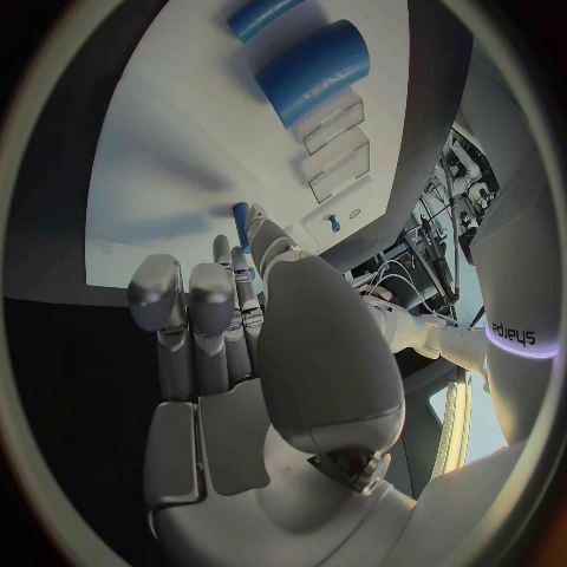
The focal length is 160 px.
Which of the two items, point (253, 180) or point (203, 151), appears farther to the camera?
point (253, 180)

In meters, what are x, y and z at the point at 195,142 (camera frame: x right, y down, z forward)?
(-0.058, -0.077, 0.084)

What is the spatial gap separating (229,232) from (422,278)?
165.2cm

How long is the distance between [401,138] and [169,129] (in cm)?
23.8

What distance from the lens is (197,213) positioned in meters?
0.135

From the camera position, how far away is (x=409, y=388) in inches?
75.46

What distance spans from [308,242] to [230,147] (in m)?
0.207

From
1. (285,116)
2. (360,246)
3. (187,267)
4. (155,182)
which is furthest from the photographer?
(360,246)

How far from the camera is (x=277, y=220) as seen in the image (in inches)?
7.89

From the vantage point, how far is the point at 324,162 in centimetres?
12.4

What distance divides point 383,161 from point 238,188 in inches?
7.28

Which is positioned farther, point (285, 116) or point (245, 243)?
point (245, 243)

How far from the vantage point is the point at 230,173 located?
0.385ft

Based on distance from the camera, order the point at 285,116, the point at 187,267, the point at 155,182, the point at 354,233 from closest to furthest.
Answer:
the point at 285,116, the point at 155,182, the point at 187,267, the point at 354,233

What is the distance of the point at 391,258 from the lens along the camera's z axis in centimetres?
120.4

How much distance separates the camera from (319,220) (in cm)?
22.6

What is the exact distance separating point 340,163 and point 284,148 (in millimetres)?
56

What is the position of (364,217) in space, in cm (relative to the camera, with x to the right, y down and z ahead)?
(17.1, -10.4, 28.2)

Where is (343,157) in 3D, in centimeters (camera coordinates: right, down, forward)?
(5.9, -9.3, 12.3)

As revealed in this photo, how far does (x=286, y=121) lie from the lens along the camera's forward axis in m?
0.070

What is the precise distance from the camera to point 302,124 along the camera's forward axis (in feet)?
0.334

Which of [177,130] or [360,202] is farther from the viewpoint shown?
[360,202]

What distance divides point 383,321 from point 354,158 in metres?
0.324
